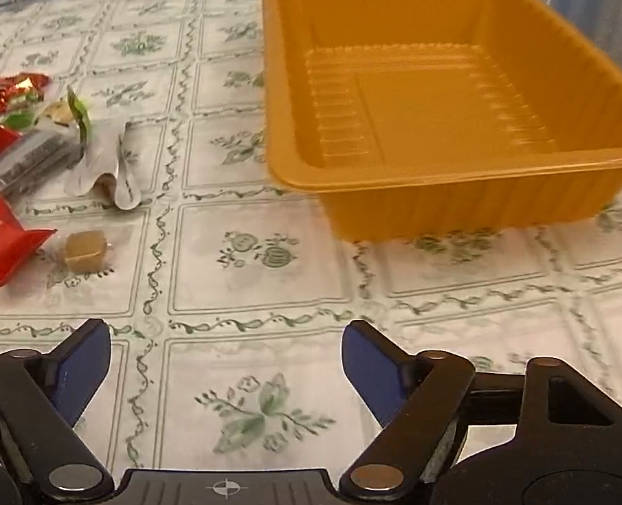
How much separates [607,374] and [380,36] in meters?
0.312

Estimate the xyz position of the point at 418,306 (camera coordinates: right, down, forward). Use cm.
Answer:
(4.9, 2.5, 23.2)

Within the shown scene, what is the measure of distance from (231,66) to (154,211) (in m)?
0.169

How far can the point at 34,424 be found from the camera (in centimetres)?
6.5

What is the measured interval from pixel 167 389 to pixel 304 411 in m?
0.057

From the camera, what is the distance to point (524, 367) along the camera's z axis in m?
0.208

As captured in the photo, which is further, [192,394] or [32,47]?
[32,47]

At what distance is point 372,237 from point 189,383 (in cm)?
11.1

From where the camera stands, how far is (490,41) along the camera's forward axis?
389 mm

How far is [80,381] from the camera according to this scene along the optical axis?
0.329 ft

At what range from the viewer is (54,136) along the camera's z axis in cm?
29.6

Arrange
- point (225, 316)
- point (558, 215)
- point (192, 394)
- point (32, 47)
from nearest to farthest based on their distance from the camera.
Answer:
point (192, 394) < point (225, 316) < point (558, 215) < point (32, 47)

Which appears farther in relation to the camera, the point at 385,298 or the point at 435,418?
the point at 385,298

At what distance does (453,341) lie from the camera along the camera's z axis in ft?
0.719

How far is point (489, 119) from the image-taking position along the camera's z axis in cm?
33.2

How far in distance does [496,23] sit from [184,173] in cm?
28.3

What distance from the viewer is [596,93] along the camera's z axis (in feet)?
0.877

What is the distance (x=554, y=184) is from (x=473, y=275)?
0.192ft

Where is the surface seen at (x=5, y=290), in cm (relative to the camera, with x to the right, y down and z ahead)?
(-15.8, 2.3, 23.5)

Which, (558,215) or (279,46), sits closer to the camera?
(558,215)

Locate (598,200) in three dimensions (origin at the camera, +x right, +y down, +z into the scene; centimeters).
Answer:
(15.5, -2.4, 24.4)

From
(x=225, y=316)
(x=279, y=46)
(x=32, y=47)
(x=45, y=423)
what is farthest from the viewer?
(x=32, y=47)

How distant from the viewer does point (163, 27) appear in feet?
1.437
